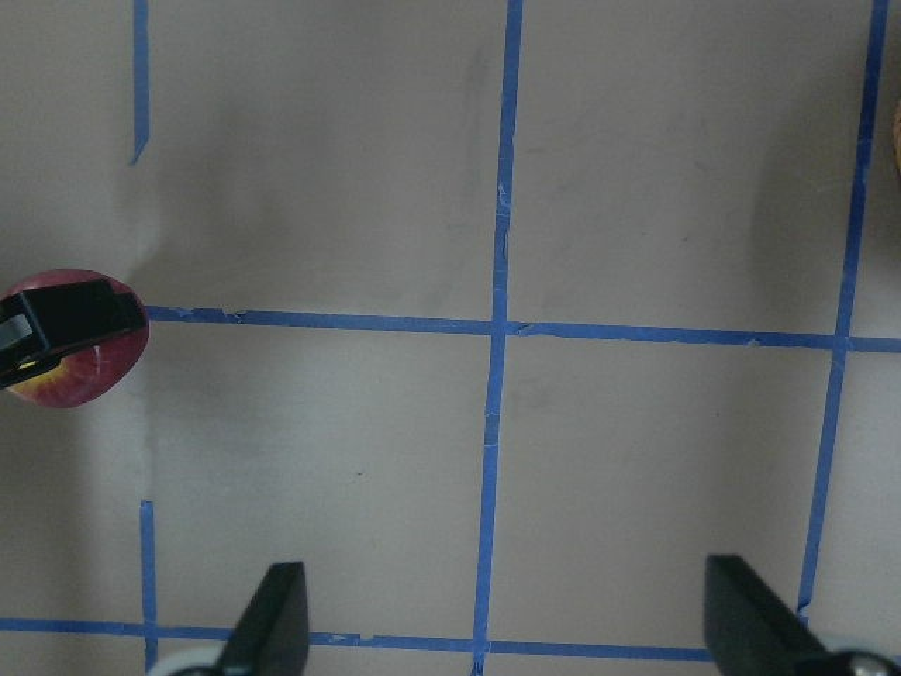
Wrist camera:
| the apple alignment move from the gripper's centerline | Left by 21.1 cm; up by 1.7 cm |
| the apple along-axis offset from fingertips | 19.9 cm |
